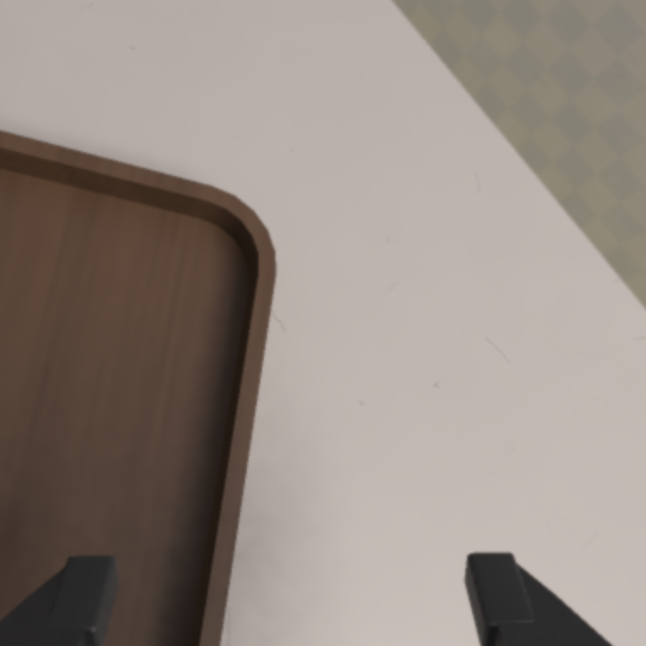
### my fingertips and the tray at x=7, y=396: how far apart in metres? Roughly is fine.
0.09 m.

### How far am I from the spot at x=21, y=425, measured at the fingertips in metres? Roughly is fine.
0.08 m.

